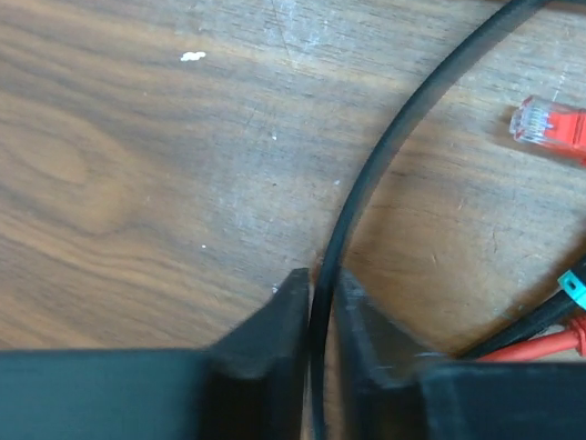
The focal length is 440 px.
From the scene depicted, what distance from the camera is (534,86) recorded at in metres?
0.126

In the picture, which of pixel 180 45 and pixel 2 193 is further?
pixel 2 193

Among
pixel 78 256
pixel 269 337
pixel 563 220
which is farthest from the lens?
pixel 78 256

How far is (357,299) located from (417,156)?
5.4cm

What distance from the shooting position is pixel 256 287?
0.543ft

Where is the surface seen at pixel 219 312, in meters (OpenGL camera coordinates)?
(-0.029, -0.036, -0.172)

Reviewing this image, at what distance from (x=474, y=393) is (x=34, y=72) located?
0.194 meters

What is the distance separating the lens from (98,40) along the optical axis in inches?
6.47

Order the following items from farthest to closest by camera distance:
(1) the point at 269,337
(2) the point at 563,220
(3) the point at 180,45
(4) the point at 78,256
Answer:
(4) the point at 78,256 → (3) the point at 180,45 → (2) the point at 563,220 → (1) the point at 269,337

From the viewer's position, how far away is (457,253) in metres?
0.142

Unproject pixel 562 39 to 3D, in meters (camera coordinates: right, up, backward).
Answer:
(0.078, 0.053, -0.121)

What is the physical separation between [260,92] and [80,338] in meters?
0.133

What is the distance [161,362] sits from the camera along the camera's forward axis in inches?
1.61

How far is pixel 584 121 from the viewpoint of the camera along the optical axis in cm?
10.9

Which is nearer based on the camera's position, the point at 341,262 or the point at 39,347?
the point at 341,262

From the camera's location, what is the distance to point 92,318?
191mm

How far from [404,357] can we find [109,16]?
0.508 ft

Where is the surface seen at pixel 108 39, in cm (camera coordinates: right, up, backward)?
(-6.7, 6.5, -16.3)

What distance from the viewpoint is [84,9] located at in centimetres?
16.3

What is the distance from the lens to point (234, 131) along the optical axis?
15.6 cm

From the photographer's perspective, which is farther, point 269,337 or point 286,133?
point 286,133

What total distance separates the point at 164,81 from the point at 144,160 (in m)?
0.030

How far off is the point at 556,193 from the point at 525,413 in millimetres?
121
